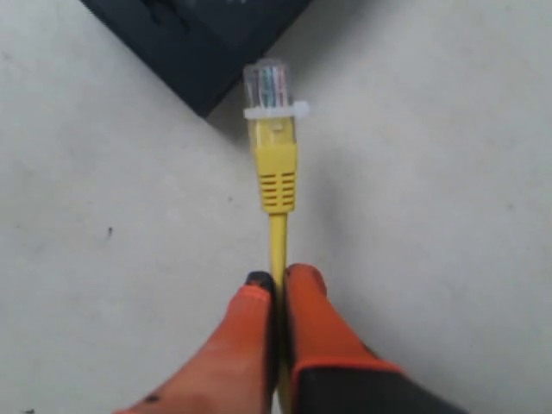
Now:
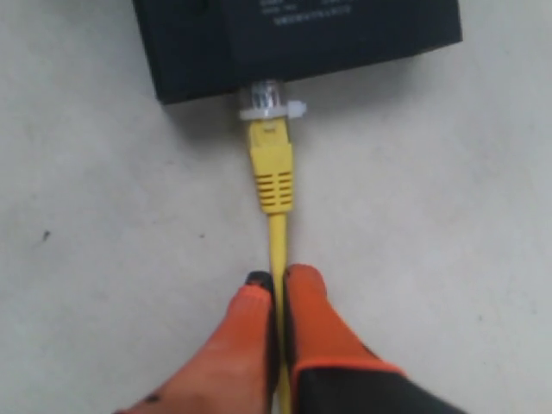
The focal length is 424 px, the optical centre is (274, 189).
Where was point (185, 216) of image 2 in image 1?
[211, 186]
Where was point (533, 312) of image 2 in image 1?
out of view
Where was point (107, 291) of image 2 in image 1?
[169, 262]
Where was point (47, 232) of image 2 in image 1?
[110, 228]
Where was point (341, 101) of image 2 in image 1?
[311, 50]
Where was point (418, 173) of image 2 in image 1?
[403, 91]
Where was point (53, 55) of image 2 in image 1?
[71, 91]
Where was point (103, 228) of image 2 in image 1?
[150, 214]
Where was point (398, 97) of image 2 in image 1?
[362, 30]
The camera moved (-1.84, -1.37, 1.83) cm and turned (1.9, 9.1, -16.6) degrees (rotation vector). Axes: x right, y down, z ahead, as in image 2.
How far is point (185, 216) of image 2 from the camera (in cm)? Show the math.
Same point in image 1: (211, 186)
Lens distortion: small
Without the rotation = (211, 186) rotated by (-1.9, -9.1, 16.6) degrees = (143, 172)
Disparity in y = 172 − 216 = -44 px
Pixels from centre = 172 − 189 = -17 px
Depth = (focal length × move down − pixels from centre × move ahead) / disparity = (424 × (-1.37) − (-17) × 1.83) / (-44) = (-580.88 − (-31.11)) / (-44) = -549.77 / (-44) = 12.5 cm
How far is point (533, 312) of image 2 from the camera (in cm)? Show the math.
Same point in image 1: out of view, so can't triangulate
Estimated depth ≈ 15.7 cm
